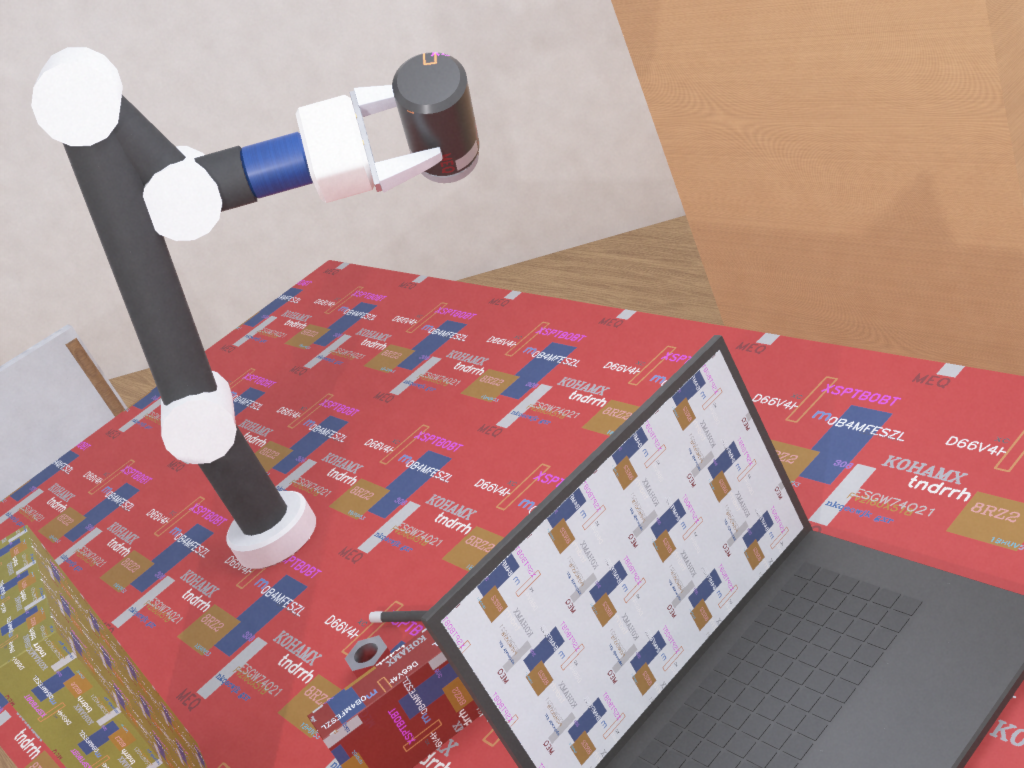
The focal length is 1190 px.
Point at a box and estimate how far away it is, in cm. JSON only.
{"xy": [396, 709], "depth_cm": 98.1}
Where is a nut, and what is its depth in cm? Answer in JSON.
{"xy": [367, 655], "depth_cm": 113.9}
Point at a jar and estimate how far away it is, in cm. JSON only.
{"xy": [438, 113], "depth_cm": 115.2}
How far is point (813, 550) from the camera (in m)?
1.019
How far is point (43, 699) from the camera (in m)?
0.856
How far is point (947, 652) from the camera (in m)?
0.881
